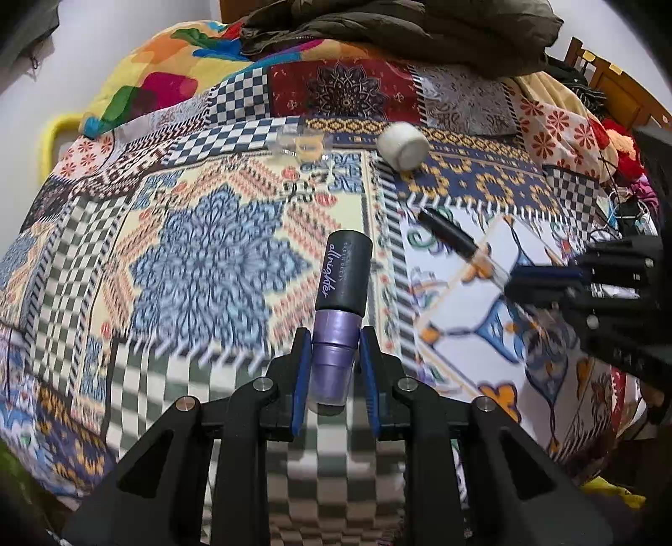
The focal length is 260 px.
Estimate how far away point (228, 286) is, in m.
0.146
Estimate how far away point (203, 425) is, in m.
0.061
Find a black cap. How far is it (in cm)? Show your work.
Location: (344, 279)
Edges: (321, 268), (369, 275)
Apparent size = sqrt((369 - 321)^2 + (275 - 268)^2) = 49 px
Actual size ≈ 2.3 cm
Depth = focal length * actual size / apparent size = 260 * 2.3 / 49 = 12.2 cm
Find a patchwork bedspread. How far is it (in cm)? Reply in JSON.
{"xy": [159, 270], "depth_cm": 15.0}
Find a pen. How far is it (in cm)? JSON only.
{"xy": [430, 219], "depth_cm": 16.6}
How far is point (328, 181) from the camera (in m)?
0.187
